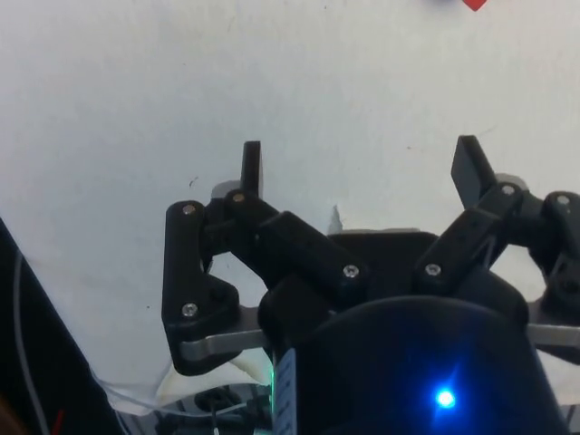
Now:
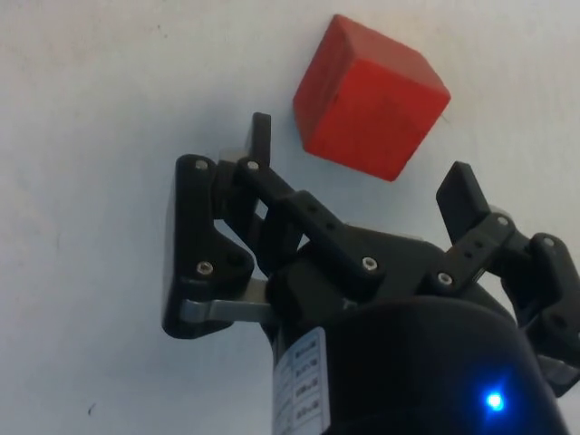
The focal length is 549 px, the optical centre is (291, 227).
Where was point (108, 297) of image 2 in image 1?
[243, 82]
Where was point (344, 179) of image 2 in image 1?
[433, 24]
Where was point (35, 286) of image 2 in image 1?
[200, 58]
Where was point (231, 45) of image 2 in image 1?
out of view
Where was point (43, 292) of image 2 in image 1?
[203, 64]
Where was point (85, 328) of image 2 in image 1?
[218, 105]
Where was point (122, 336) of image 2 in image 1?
[239, 120]
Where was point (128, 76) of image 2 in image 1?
out of view
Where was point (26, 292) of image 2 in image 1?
[192, 61]
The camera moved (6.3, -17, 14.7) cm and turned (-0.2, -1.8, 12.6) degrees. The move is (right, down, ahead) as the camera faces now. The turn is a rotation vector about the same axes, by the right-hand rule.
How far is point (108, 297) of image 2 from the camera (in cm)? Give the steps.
Same point in image 1: (243, 82)
Lens distortion: small
With the camera's turn undone = (243, 82) rotated by (0.2, 1.8, -12.6) degrees = (230, 92)
Disparity in y = 92 - 297 = -205 px
Pixels from centre = 92 - 227 = -135 px
Depth = (focal length * move down - pixels from centre * move ahead) / disparity = (549 * (-17) - (-135) * 14.7) / (-205) = (-9333 - (-1984.5)) / (-205) = -7348.5 / (-205) = 35.8 cm
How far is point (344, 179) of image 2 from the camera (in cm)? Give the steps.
Same point in image 1: (433, 24)
Lens distortion: small
With the camera's turn undone = (433, 24) rotated by (0.2, 1.8, -12.6) degrees = (403, -8)
Disparity in y = -8 - 179 = -187 px
Pixels from centre = -8 - 227 = -235 px
Depth = (focal length * move down - pixels from centre * move ahead) / disparity = (549 * (-17) - (-235) * 14.7) / (-187) = (-9333 - (-3454.5)) / (-187) = -5878.5 / (-187) = 31.4 cm
